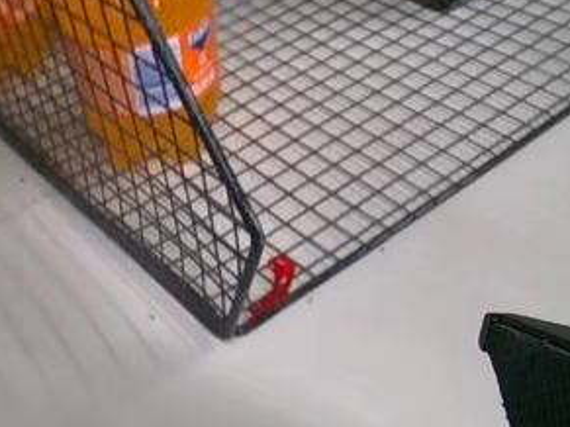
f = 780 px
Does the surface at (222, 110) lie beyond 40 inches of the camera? no
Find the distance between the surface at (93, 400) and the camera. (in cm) 26
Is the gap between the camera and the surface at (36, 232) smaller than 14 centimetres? no
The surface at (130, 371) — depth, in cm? 26
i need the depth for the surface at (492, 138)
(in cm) 35
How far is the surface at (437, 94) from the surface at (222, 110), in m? 0.10
